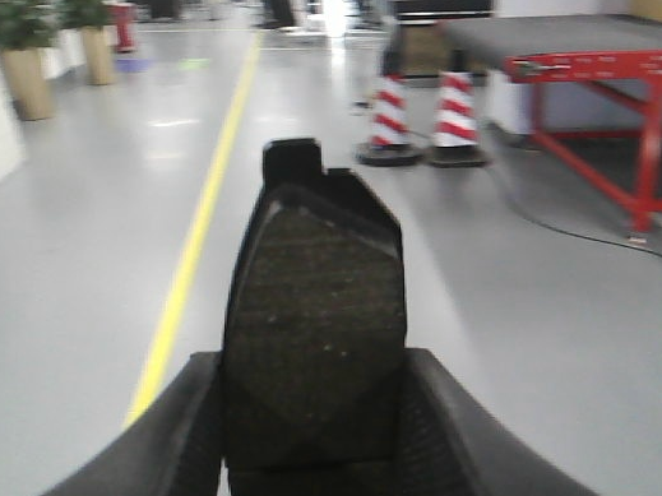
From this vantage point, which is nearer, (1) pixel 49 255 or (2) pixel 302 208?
(2) pixel 302 208

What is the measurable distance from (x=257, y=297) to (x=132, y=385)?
180.6 cm

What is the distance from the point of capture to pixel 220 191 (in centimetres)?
323.1

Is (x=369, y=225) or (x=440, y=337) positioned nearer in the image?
(x=369, y=225)

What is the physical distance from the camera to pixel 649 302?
224.2cm

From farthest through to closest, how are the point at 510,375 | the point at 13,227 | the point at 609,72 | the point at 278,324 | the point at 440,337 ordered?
the point at 13,227
the point at 609,72
the point at 440,337
the point at 510,375
the point at 278,324

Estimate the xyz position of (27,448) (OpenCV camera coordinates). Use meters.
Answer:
(-0.754, 0.498, 1.560)

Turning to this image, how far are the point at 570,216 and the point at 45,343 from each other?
2271mm

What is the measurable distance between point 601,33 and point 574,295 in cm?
125.4

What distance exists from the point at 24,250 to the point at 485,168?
2398 mm

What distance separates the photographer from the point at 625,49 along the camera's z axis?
240.1cm

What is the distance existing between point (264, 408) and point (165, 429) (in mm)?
26

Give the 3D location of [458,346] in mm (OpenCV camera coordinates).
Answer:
(398, 308, 1996)

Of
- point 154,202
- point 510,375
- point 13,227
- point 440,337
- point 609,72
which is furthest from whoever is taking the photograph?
point 154,202

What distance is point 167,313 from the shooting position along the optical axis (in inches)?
84.73

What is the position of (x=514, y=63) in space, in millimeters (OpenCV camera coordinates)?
(671, -679, 2336)

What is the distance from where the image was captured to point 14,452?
1551 mm

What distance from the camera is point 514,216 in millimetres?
2954

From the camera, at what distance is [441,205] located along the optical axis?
10.091 feet

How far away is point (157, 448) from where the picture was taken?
0.291 feet

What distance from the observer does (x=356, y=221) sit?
11.7 cm

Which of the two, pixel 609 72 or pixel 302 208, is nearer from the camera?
pixel 302 208

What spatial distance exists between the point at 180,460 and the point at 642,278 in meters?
2.60
